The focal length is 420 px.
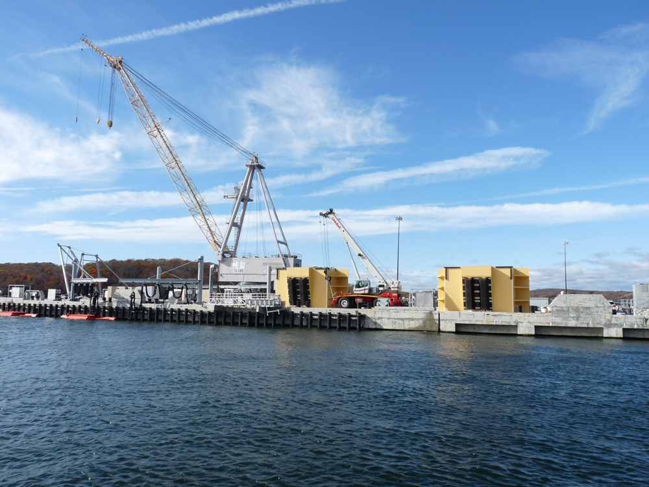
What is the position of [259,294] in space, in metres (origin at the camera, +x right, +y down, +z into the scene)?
(-9.00, 7.03, 57.31)

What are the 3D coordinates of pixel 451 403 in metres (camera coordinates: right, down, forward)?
(5.94, 7.49, 19.45)

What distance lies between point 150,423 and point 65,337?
33861 mm

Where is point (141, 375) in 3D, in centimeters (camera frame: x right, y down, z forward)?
(-1087, 786, 2472)

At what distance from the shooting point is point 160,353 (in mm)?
32812

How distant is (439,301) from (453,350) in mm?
16300

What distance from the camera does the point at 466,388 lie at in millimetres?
22109

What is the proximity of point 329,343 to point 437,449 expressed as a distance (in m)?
24.9

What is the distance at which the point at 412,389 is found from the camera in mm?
21984

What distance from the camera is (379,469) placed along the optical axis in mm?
12703

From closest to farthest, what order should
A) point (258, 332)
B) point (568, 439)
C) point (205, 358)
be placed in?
point (568, 439) < point (205, 358) < point (258, 332)

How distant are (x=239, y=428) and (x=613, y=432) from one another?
47.8ft

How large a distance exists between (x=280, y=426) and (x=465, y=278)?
122 ft

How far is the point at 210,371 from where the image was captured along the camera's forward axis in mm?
25938

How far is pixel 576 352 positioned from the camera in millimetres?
34438

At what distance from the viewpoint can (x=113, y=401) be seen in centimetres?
1941

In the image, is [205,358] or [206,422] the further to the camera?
[205,358]

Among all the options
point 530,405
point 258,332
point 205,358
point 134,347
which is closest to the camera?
point 530,405

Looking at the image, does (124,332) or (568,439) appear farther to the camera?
(124,332)

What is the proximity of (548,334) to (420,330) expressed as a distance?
1348cm

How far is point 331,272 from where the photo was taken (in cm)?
5891

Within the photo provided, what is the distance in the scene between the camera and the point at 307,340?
40.7 metres

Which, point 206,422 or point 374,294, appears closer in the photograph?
point 206,422
